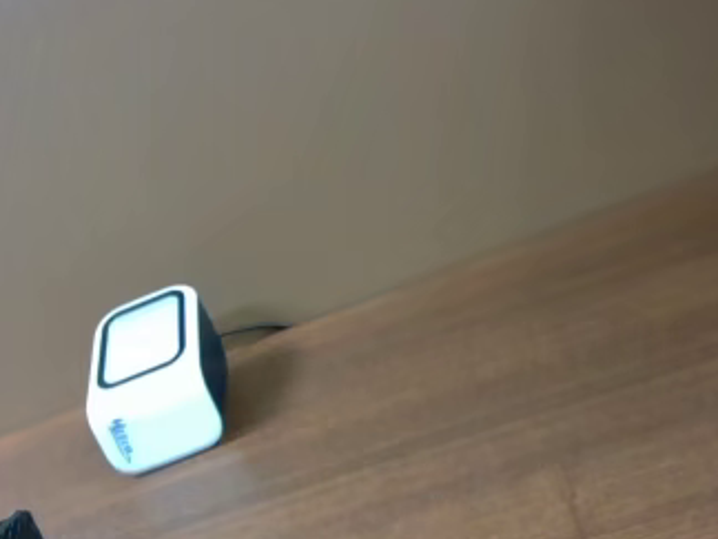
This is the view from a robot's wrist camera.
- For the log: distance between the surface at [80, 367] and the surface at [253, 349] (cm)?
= 16.5
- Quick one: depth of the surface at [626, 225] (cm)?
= 57.2
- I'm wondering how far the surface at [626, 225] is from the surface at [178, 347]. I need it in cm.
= 36.1
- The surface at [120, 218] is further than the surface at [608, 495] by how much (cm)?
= 28.6
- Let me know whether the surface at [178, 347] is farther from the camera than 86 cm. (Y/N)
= N
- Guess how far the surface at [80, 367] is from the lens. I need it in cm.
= 66.7
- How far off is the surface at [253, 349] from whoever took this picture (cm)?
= 64.0
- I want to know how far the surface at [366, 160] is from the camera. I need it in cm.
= 59.9
